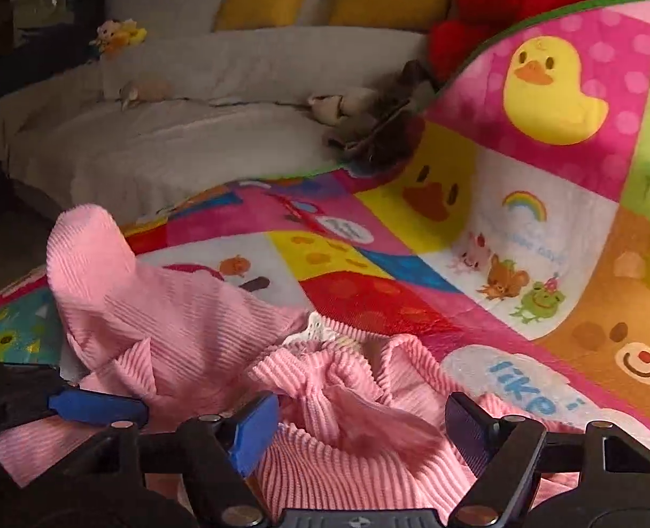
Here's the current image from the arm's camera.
**How far away does pixel (x=372, y=118) sit from the point where this was shot? Give it in cm.**
82.8 centimetres

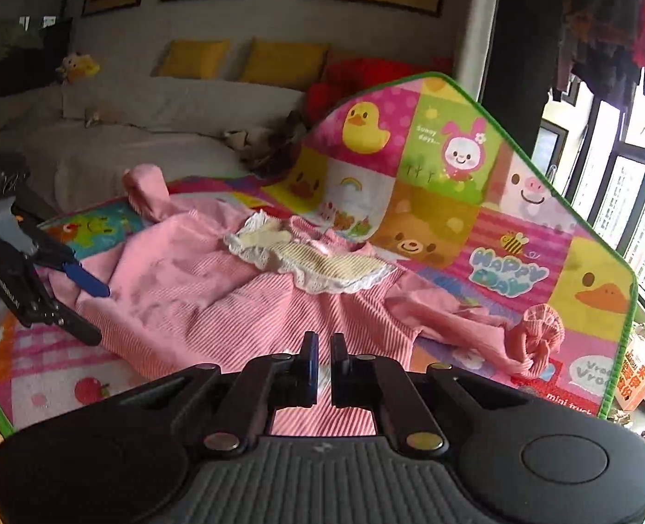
**How far away does pixel (x=249, y=319) sit from the point where this was shot? Give it in cm.**
32.2 centimetres

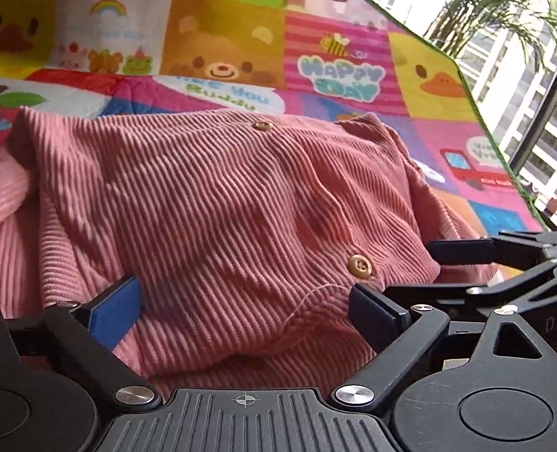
**How far away does pixel (x=458, y=184) sit from the point where this was shot? Give it in cm.**
42.9 centimetres

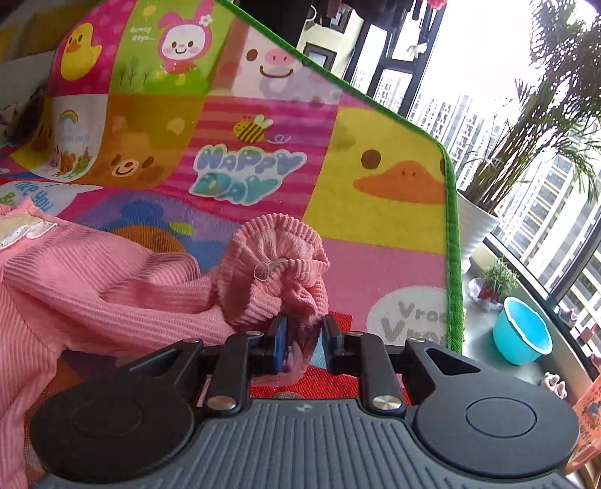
**How far away does pixel (x=337, y=57) sit from the point where this was shot? Give it in cm.**
291.6 centimetres

